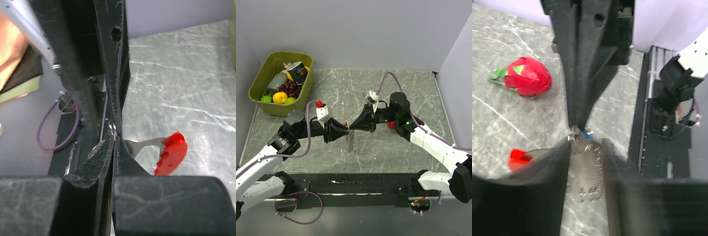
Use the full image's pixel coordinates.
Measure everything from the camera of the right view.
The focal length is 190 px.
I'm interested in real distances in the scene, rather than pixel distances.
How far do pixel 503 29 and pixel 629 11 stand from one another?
0.633 metres

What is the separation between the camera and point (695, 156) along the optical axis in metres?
0.464

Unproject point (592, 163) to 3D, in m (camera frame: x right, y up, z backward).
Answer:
(0.002, -0.035, -0.148)

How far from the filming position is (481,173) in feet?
1.239

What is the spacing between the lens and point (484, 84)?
0.503 metres

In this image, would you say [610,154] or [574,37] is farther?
[574,37]

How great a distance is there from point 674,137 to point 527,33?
57.0 cm

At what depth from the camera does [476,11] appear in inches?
26.96

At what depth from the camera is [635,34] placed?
0.702 meters

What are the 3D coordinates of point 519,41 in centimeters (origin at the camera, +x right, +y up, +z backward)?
(-22.7, 24.8, -62.6)

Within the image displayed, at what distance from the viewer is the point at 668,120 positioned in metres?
0.504

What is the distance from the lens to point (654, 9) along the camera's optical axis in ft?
2.033

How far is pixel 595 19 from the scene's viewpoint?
126 millimetres

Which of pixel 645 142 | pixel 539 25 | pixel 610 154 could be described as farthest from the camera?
pixel 539 25

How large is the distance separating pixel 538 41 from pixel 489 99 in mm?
275

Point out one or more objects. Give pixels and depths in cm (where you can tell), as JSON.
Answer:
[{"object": "blue key", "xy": [586, 132], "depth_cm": 15.0}, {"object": "red toy fruit", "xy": [528, 76], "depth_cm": 42.9}, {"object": "keyring", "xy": [587, 172]}]

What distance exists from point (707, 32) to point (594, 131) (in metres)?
0.318

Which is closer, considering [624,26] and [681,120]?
[624,26]
